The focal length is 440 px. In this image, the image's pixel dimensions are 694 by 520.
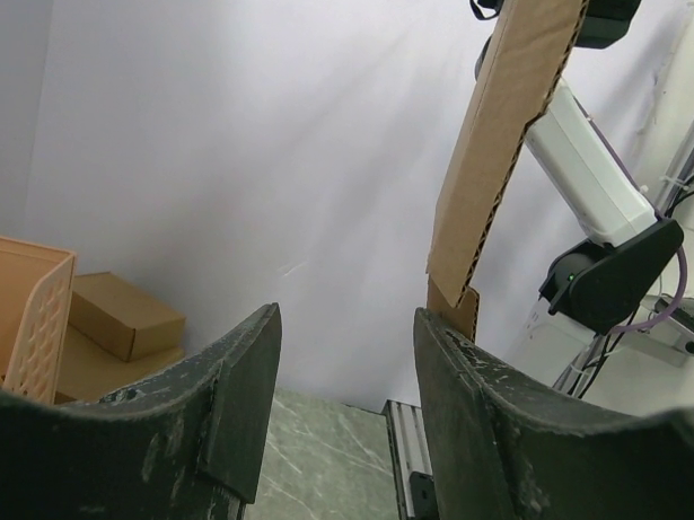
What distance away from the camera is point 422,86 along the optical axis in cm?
71.4

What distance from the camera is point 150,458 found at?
0.06 meters

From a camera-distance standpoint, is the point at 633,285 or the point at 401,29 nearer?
the point at 633,285

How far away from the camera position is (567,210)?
78.2 cm

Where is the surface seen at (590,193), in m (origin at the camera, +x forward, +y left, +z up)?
(0.437, -0.244, 0.067)

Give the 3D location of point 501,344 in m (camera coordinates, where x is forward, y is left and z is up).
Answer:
(0.841, -0.296, -0.162)

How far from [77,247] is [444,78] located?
686 millimetres

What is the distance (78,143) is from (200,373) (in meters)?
0.79

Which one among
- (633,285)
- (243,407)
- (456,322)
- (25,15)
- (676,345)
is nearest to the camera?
(243,407)

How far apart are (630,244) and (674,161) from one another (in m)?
0.42

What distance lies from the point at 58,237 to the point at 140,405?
0.84 m

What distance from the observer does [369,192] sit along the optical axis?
751mm

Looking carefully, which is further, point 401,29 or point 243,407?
point 401,29

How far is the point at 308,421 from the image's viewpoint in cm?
71.5

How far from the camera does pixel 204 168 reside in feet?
2.40

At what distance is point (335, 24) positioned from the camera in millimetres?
687

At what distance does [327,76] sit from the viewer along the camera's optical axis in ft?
2.31

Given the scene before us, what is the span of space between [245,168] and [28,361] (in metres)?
0.46

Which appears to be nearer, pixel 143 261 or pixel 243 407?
pixel 243 407

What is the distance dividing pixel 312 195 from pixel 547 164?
0.40m

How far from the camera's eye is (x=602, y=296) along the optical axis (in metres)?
0.44

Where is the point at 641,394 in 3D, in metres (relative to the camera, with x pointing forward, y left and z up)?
(0.917, -0.622, -0.283)

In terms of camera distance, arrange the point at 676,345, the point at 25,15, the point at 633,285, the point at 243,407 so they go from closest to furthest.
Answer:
the point at 243,407 → the point at 633,285 → the point at 25,15 → the point at 676,345
